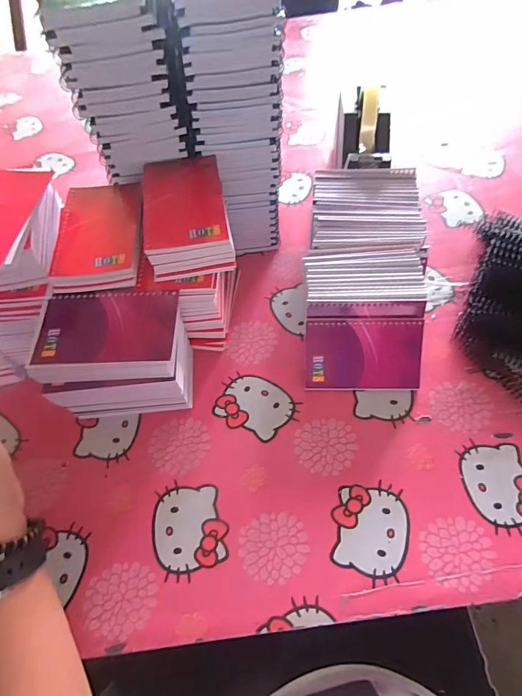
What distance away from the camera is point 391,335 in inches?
15.63

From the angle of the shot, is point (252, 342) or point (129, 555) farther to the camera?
point (252, 342)

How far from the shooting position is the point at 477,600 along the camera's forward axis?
0.303 meters

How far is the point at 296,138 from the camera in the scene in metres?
0.666

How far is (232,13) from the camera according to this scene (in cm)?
31.5

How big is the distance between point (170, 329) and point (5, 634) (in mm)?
253

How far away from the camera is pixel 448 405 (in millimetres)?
394

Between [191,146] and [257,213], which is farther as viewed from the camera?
[257,213]

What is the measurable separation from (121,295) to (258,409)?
19.0 centimetres

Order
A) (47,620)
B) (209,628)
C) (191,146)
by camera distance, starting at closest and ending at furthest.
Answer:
1. (47,620)
2. (209,628)
3. (191,146)

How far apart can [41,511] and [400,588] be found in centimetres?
36.6

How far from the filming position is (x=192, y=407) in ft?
1.348

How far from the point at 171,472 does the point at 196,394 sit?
0.092 metres

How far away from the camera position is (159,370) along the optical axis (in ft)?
1.067

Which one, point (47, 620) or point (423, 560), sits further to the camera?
point (423, 560)

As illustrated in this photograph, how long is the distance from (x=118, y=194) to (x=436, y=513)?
1.612 ft

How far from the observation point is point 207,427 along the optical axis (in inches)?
15.69

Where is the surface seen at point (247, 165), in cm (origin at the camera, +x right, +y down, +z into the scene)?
(-1.6, -21.0, 42.1)

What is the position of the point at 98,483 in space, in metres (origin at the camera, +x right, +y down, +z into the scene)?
(-0.175, 0.147, 0.373)

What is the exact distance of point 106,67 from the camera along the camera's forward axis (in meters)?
0.330

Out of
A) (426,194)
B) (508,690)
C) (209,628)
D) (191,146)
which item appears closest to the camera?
(209,628)

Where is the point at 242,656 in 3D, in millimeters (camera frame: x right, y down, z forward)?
(-25, 413, 448)

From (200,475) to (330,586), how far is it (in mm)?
166
